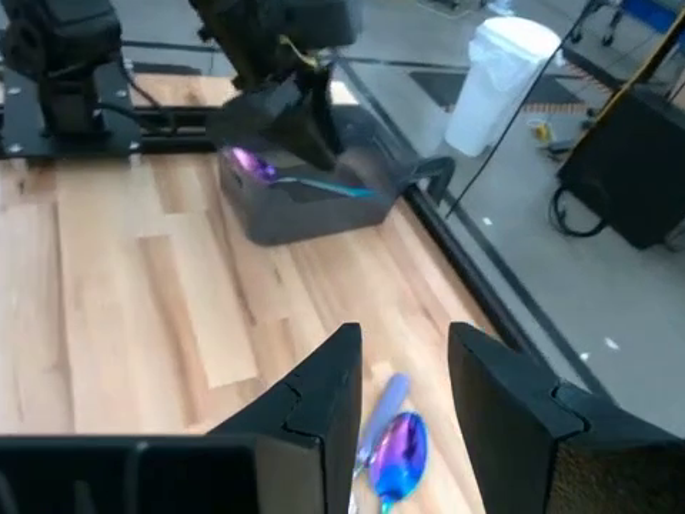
(1) Which object lies further away from the lens, the spot at pixel <540, 22> or the spot at pixel <92, 209>?
[A] the spot at pixel <92, 209> [B] the spot at pixel <540, 22>
Solution: B
(2) How far is it from the spot at pixel <578, 317> over to the spot at pixel <540, 22>?
[A] 3.48 meters [B] 1.95 meters
Solution: A
(3) depth check: the spot at pixel <4, 290> beyond the spot at pixel <637, 220>?
[A] Yes [B] No
Solution: B
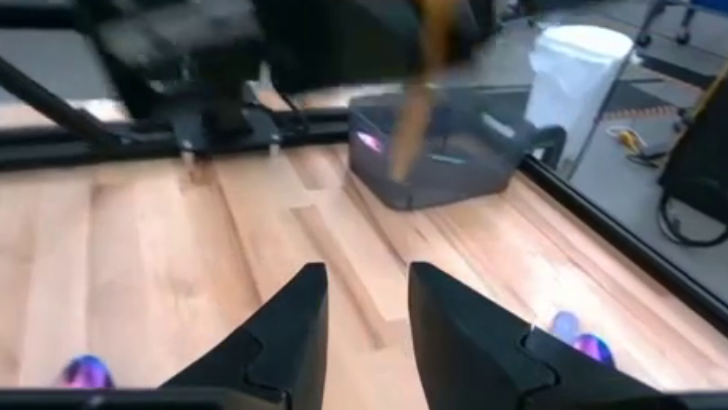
(4) Which object lies further away from the lens, the spot at pixel <319, 183> or the spot at pixel <120, 204>?
[A] the spot at pixel <120, 204> [B] the spot at pixel <319, 183>
Solution: B
(5) How far is it from the spot at pixel <120, 204> over to the spot at pixel <455, 324>?
[A] 0.28 meters [B] 0.51 meters
Solution: B
(6) depth check: the spot at pixel <455, 324> beyond the spot at pixel <716, 101>?
[A] No [B] Yes
Solution: A
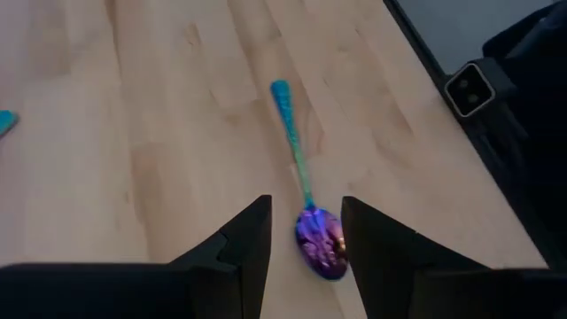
(7) Which object lies further away from the lens, the spot at pixel <175, 227> or the spot at pixel <457, 85>?
[A] the spot at pixel <457, 85> [B] the spot at pixel <175, 227>
Solution: A
(8) How far is it from the spot at pixel <145, 69> over to the spot at pixel <183, 91>?
[A] 0.09 meters [B] 0.02 meters [C] 0.03 meters [D] 0.05 meters
Solution: D
(9) depth check: the spot at pixel <141, 159> beyond the spot at pixel <111, 18>?
[A] Yes [B] No
Solution: B
